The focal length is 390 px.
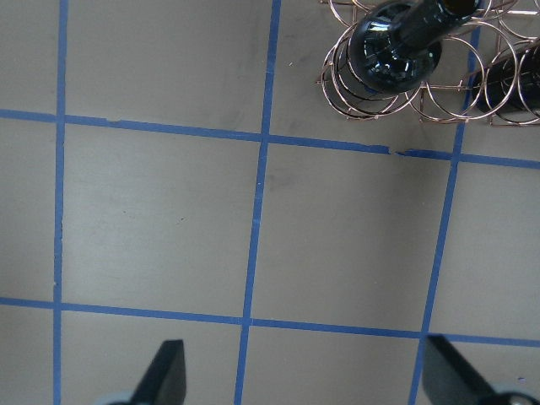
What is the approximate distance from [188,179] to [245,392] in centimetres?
30.0

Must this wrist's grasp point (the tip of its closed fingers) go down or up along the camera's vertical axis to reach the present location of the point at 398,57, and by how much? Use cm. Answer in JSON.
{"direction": "up", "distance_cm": 16.5}

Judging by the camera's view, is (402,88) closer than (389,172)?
Yes

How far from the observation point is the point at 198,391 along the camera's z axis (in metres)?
0.529

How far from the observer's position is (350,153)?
0.479 metres

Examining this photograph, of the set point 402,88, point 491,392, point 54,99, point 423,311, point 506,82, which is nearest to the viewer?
point 491,392

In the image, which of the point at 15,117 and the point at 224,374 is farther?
the point at 224,374

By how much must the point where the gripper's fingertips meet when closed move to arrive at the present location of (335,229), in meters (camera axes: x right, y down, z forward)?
(0.066, -0.023, 0.335)

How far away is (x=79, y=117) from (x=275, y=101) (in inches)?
9.24

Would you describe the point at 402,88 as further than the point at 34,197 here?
No

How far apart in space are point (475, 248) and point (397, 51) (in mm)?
325

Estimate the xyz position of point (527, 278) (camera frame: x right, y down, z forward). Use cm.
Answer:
(33.2, 10.4, 51.1)

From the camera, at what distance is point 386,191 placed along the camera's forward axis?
0.487m

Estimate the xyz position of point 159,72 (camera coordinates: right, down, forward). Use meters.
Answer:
(-0.137, -0.150, 0.459)

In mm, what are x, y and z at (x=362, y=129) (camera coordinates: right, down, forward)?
(106, -86, 474)

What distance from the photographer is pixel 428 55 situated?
0.290 metres

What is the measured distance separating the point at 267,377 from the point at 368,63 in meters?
0.421

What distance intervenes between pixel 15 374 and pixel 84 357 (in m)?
0.099

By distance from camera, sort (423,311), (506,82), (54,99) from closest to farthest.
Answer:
(506,82) → (54,99) → (423,311)

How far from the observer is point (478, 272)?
0.508m

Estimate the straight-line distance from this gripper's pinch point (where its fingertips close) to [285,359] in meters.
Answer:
0.396

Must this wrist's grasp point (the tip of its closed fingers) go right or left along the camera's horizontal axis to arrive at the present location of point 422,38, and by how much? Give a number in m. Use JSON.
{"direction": "right", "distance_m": 0.084}

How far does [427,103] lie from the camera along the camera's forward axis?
47.0cm

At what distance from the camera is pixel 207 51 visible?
456 millimetres

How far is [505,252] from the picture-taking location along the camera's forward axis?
0.504 meters

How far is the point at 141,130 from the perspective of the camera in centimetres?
47.0

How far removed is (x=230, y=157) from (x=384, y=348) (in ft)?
1.069
